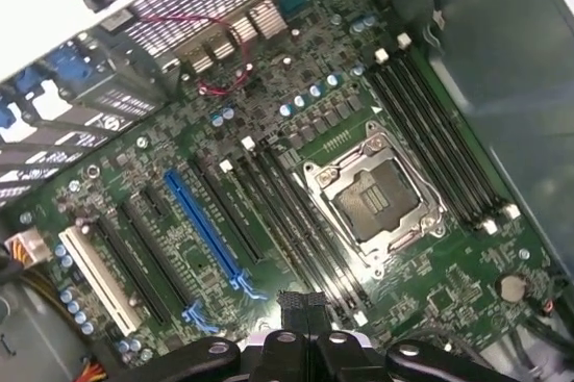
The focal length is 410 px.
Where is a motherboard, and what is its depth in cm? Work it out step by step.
Position in the image: (338, 178)
Edges: (99, 340), (462, 118)
Apparent size = √((462 − 99)² + (340 − 118)²) = 426 px
Actual size ≈ 31.9 cm
Distance from the camera = focal length × actual size / apparent size = 410 × 31.9 / 426 = 30.7 cm
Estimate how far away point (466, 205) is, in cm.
31.2
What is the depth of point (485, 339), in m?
0.32
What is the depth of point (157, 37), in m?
0.24
